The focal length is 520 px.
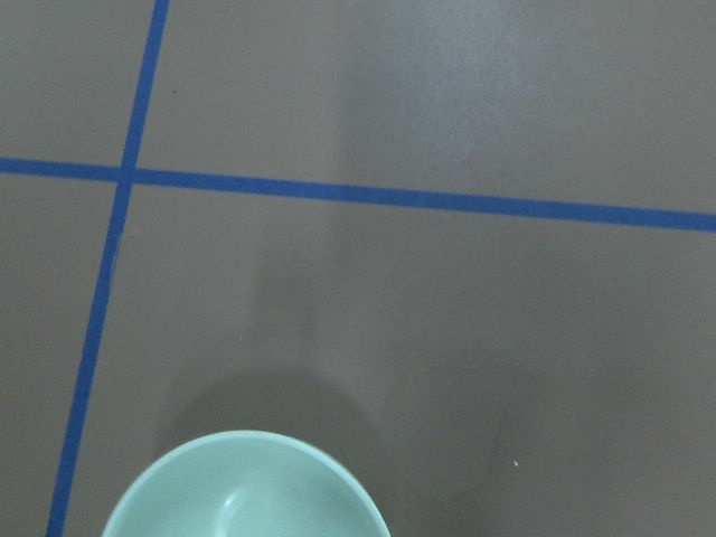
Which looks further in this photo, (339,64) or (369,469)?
(339,64)

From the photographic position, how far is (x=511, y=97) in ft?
0.964

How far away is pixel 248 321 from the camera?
0.292m

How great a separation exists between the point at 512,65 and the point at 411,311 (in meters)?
0.153

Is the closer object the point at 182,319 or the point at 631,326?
the point at 631,326

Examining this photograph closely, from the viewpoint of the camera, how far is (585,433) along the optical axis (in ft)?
0.870

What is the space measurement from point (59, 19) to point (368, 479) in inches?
13.46

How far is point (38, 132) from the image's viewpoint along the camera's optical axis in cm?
32.2

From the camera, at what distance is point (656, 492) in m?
0.258

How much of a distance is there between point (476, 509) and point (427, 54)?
0.253 metres

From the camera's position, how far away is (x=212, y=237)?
0.300 m

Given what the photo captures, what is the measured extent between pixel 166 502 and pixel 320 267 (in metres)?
0.141

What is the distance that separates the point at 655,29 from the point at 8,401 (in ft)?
1.406

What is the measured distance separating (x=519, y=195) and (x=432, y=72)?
8.8 cm

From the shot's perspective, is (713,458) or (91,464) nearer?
(713,458)

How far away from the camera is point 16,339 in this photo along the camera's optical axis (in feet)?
0.999

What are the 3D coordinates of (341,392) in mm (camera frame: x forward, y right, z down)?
(281, -9, 68)

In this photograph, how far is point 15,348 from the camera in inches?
11.96

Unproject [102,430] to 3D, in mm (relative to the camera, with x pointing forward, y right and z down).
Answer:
(291, -145, 93)

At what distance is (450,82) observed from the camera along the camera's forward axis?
299 millimetres

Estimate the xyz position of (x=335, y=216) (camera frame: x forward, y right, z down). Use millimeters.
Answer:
(295, -13, -29)
